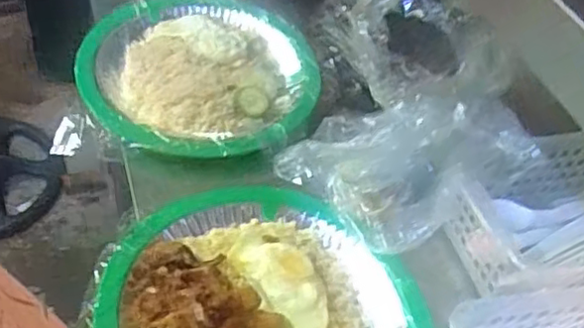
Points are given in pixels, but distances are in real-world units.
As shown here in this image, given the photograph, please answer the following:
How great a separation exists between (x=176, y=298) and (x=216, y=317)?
0.145 feet

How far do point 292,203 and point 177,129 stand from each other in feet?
0.481

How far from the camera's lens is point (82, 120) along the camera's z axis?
2.101 ft

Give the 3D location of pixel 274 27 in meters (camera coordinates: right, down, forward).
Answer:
(-0.022, -0.159, 0.775)

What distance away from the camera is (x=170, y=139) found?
2.091 ft

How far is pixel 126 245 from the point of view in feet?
1.771

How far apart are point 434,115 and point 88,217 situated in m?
1.141

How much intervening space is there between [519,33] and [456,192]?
0.806ft

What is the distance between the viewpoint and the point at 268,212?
598mm

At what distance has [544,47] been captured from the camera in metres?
0.710

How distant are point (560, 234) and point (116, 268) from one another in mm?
393

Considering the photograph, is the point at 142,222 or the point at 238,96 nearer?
the point at 142,222

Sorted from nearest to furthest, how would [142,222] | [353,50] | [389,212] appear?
[142,222] → [389,212] → [353,50]

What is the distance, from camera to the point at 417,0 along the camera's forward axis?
0.763 metres

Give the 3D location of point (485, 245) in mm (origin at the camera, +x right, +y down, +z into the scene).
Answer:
(158, 67, 576)

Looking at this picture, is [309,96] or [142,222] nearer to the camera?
[142,222]

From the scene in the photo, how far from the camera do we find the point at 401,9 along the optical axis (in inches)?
30.23

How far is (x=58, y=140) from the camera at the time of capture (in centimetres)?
63.3

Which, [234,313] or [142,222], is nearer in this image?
[234,313]

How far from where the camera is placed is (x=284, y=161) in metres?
0.615

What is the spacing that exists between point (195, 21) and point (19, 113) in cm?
119.0

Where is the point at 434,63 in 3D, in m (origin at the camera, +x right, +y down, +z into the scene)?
(0.150, -0.107, 0.738)

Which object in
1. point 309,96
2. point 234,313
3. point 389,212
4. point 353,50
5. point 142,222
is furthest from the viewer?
point 353,50
